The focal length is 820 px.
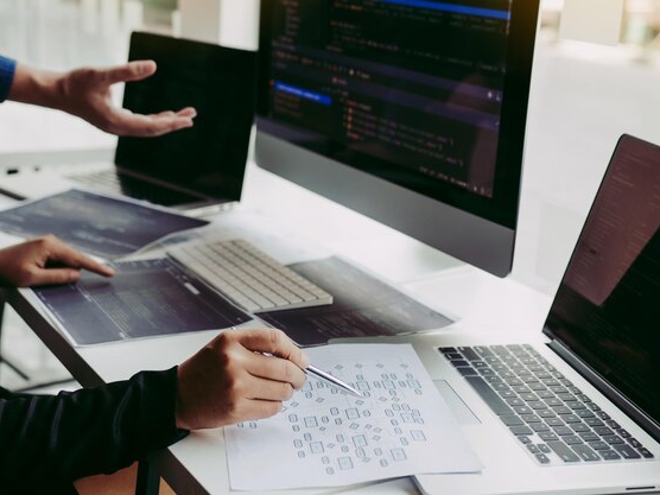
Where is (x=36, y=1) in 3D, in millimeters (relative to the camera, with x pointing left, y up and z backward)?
(971, 812, -2701)

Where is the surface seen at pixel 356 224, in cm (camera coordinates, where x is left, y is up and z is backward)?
(-5, 5, -168)

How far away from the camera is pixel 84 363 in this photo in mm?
1000

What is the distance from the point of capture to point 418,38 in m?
1.25

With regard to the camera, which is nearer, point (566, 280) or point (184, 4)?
point (566, 280)

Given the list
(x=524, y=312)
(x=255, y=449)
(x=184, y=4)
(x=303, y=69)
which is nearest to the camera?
(x=255, y=449)

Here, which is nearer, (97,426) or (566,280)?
(97,426)

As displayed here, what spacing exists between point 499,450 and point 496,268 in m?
0.36

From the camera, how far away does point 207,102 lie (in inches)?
68.4

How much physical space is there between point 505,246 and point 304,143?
1.78ft

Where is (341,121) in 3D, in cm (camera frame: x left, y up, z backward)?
(-2, 22, -144)

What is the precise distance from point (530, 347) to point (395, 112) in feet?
1.47

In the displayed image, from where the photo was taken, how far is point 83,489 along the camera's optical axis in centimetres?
127

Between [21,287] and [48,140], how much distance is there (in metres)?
1.33

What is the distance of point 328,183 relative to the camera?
1484 millimetres

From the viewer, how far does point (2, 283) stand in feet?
4.04

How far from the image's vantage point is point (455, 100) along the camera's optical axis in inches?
47.3

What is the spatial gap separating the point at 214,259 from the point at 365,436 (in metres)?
0.58

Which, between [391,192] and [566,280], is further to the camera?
[391,192]

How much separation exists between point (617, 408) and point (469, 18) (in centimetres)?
57

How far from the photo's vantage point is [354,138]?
1415mm

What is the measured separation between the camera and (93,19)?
9.11 ft

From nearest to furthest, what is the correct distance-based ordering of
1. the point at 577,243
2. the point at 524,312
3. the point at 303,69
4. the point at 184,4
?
the point at 577,243
the point at 524,312
the point at 303,69
the point at 184,4
